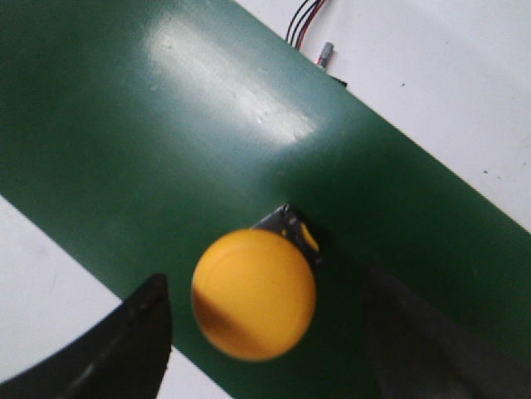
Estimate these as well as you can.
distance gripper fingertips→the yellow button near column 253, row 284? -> About 0.3 in from the yellow button near column 253, row 284.
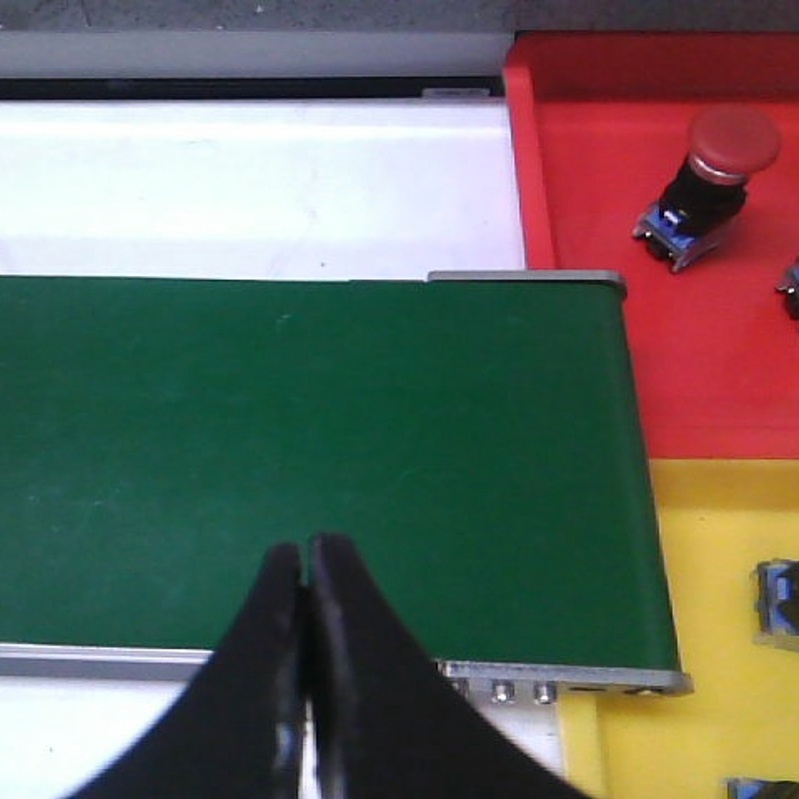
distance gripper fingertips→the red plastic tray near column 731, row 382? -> About 12.4 in from the red plastic tray near column 731, row 382.
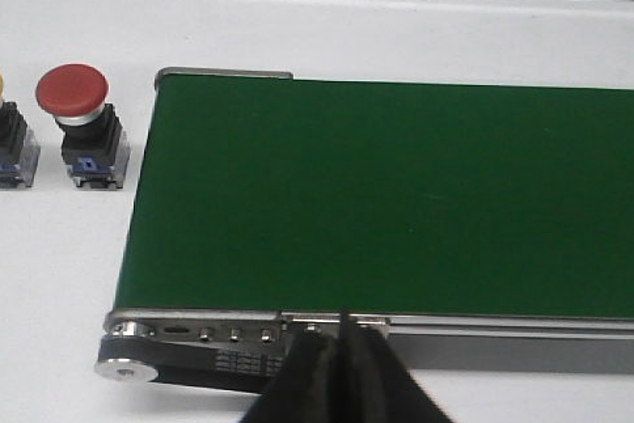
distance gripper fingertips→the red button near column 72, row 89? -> About 12.0 in from the red button near column 72, row 89.
